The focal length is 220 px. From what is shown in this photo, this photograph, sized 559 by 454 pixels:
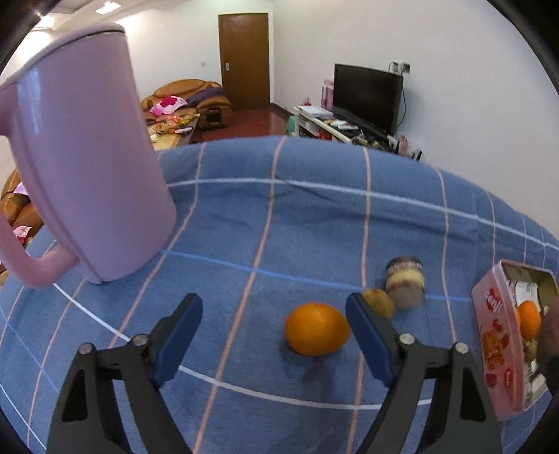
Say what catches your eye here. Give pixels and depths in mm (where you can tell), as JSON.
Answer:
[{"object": "blue checked cloth", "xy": [314, 209], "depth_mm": 190}, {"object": "small brown fruit", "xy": [379, 302], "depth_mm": 128}, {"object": "tin", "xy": [493, 335]}, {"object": "orange", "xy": [316, 328], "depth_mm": 112}, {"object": "tall pink kettle", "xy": [87, 167]}]

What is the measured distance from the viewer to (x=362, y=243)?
0.585ft

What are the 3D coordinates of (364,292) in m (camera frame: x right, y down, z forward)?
(0.065, 0.038, 0.139)

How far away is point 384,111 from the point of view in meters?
1.110

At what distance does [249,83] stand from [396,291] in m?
4.276

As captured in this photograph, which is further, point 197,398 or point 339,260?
point 339,260

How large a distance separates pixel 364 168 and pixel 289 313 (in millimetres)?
147

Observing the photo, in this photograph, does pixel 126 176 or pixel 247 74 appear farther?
pixel 247 74

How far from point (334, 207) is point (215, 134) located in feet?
9.506

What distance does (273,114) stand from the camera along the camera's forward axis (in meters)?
3.363

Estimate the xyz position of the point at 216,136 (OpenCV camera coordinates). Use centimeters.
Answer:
(-76.3, -135.9, 255.0)

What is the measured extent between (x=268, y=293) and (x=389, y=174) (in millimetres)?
157

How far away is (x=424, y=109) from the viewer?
91.2 cm

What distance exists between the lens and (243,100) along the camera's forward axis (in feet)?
11.153

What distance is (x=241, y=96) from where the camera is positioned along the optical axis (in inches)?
131.32

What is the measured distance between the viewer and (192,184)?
0.225 m

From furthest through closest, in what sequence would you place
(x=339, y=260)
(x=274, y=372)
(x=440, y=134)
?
1. (x=440, y=134)
2. (x=339, y=260)
3. (x=274, y=372)

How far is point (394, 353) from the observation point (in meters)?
0.061
